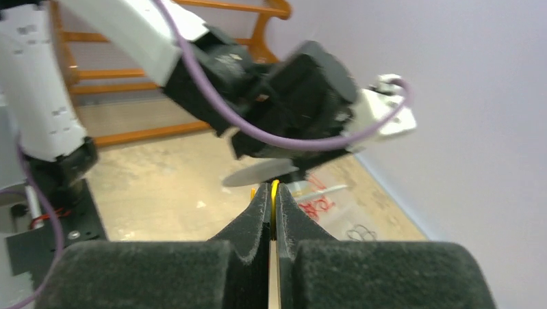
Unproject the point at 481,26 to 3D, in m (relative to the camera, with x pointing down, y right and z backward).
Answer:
(-0.282, 0.457, -0.644)

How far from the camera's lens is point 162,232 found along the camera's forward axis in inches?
21.83

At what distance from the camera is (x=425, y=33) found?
0.736 meters

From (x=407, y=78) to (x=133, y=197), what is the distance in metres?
0.728

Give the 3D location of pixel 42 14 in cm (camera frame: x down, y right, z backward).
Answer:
(-15.4, -25.3, -32.5)

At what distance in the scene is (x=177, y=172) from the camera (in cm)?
65.8

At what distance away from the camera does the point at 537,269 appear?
0.652 m

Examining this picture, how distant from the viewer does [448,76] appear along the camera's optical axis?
2.351ft

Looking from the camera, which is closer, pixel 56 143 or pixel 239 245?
pixel 239 245

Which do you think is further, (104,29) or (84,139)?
(84,139)

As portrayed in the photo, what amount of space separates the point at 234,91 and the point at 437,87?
662 mm

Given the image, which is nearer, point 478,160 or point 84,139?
point 84,139

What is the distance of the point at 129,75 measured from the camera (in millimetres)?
585

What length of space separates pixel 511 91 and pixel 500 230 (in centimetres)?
32.7

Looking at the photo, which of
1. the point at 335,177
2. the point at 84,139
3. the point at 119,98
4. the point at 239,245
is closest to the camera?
the point at 239,245

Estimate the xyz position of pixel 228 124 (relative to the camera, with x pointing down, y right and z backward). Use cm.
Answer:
(-2.8, -4.1, -27.4)

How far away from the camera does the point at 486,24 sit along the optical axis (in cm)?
63.7

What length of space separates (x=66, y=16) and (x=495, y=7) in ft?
2.869

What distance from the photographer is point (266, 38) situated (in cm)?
92.3

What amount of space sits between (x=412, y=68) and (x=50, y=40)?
2.519 ft

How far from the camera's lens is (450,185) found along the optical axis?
2.504ft

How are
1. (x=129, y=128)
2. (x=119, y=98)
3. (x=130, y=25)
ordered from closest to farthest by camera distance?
(x=130, y=25)
(x=129, y=128)
(x=119, y=98)

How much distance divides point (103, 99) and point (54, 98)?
0.373m
